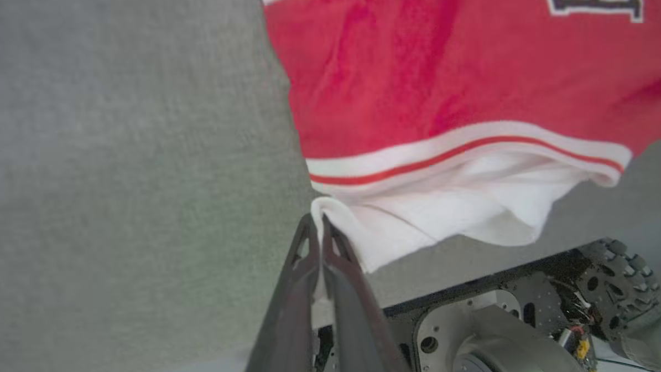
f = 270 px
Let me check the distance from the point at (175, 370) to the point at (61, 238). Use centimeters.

9.3 cm

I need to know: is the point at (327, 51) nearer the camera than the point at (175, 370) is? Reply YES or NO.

YES

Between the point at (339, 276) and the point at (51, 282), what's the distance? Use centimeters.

15.6 cm

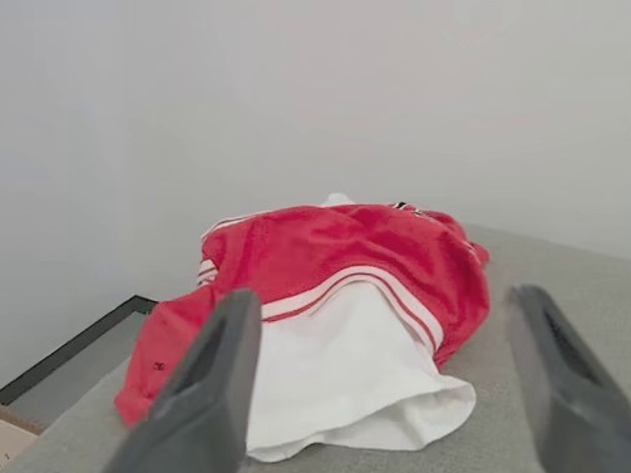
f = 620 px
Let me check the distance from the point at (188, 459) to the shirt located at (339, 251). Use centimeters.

27.2 cm

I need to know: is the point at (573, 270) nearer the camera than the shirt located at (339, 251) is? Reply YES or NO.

NO

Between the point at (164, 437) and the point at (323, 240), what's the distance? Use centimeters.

28.0 cm

